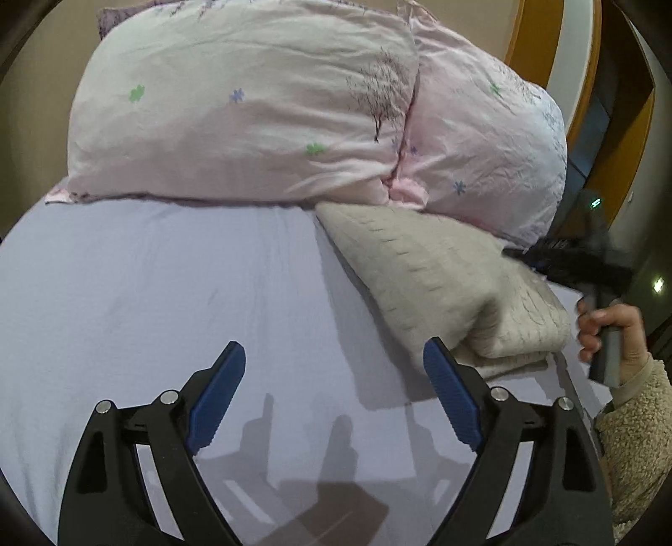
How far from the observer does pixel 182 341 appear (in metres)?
0.161

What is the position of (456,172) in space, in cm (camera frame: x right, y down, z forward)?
(18.4, -15.3, 34.1)

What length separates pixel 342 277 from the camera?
248 mm

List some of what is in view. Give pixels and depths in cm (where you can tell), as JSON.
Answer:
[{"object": "cream fleece sleeve", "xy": [634, 433]}, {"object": "pale lavender bed sheet", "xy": [147, 294], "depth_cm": 17.8}]

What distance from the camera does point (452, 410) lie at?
77 mm

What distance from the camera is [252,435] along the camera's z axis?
0.129 m

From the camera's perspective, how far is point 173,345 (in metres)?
0.156

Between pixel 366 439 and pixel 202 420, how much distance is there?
116mm

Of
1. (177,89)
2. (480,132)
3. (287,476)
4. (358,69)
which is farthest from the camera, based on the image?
(480,132)

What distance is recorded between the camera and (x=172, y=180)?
24.7 centimetres

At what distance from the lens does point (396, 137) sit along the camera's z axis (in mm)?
327

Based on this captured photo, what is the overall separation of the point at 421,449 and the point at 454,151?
1.213ft

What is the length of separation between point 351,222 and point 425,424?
0.633 ft

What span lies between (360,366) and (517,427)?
139 mm

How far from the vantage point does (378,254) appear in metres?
0.208

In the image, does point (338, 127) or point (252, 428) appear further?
point (338, 127)

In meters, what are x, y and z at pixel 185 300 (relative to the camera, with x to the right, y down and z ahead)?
(-0.123, 0.022, 0.187)

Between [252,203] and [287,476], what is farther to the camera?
[252,203]
